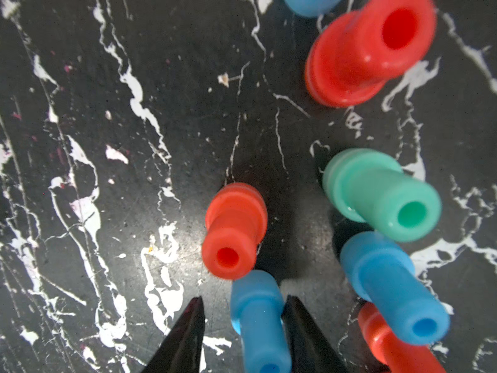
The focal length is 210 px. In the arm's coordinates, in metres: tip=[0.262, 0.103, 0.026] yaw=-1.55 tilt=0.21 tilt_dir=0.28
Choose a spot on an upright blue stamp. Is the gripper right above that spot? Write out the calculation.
Upright blue stamp: pixel (258, 322)
Going straight down, the gripper lands at: (247, 308)
Gap right in the picture ≈ 0.004 m
Gap up in the picture ≈ 0.006 m (measured parallel to the ground, though from here the point appears below the landing spot)
Picture right, in the arm's axes = (cos(yaw), sin(yaw)) = (cos(-1.55), sin(-1.55)) = (0.021, -1.000)
Picture up, in the arm's axes = (-sin(yaw), cos(yaw)) = (1.000, 0.021)
Move = gap right × picture right + gap up × picture up = 0.004 × (0.021, -1.000) + 0.006 × (1.000, 0.021) = (0.006, -0.004) m
New position = tip + move = (0.262, 0.103) + (0.006, -0.004) = (0.268, 0.099) m
Length of the move = √(0.006² + (-0.004)²) = 0.007 m
Lined up (within 0.02 m)? 0.007 < 0.02, so yes
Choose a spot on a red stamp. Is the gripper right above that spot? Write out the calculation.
Red stamp: pixel (234, 232)
Going straight down, the gripper lands at: (247, 308)
Gap right in the picture ≈ -0.004 m
Gap up in the picture ≈ 0.045 m
Picture right, in the arm's axes = (cos(yaw), sin(yaw)) = (cos(-1.55), sin(-1.55)) = (0.021, -1.000)
Picture up, in the arm's axes = (-sin(yaw), cos(yaw)) = (1.000, 0.021)
Move = gap right × picture right + gap up × picture up = -0.004 × (0.021, -1.000) + 0.045 × (1.000, 0.021) = (0.045, 0.005) m
New position = tip + move = (0.262, 0.103) + (0.045, 0.005) = (0.307, 0.108) m
Length of the move = √(0.045² + 0.005²) = 0.045 m
Lined up (within 0.02 m)? 0.045 ≥ 0.02, so no
